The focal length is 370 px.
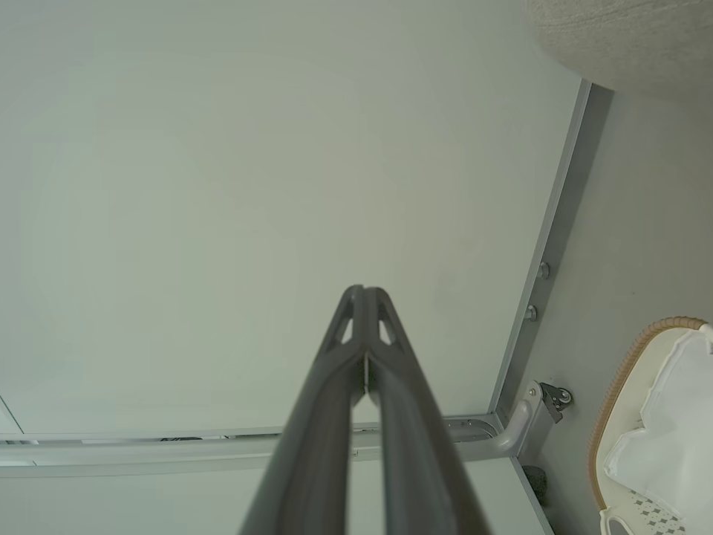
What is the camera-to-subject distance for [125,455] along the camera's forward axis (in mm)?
787

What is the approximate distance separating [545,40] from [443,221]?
1.279 ft

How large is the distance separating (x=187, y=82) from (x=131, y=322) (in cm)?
46.0

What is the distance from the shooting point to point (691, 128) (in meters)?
0.469

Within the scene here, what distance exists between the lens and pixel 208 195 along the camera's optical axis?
60.6cm

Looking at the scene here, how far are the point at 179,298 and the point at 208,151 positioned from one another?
0.944 feet

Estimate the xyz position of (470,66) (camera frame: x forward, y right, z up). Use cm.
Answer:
(55.2, 17.5, 30.8)

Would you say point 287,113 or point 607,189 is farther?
point 607,189

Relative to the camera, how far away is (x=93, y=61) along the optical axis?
1.633 ft

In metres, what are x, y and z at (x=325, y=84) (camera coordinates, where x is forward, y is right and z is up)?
(0.551, -0.047, 0.280)

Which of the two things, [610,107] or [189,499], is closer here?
[610,107]

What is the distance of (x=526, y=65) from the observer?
55.7 centimetres

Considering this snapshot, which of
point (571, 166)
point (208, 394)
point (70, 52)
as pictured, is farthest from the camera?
point (208, 394)

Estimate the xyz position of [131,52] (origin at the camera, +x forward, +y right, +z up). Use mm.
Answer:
(499, -319, 306)

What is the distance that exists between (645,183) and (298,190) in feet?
1.789

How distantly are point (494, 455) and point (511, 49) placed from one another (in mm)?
788

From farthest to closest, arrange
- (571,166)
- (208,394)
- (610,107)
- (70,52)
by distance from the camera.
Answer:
(208,394) > (571,166) > (610,107) > (70,52)

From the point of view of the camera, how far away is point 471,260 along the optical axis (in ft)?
2.340

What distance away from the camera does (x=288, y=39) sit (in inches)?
20.43

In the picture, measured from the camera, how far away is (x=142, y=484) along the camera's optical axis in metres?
0.735

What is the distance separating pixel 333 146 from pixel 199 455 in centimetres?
72.5

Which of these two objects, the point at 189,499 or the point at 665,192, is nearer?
the point at 665,192

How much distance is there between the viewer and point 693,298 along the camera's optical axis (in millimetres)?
475
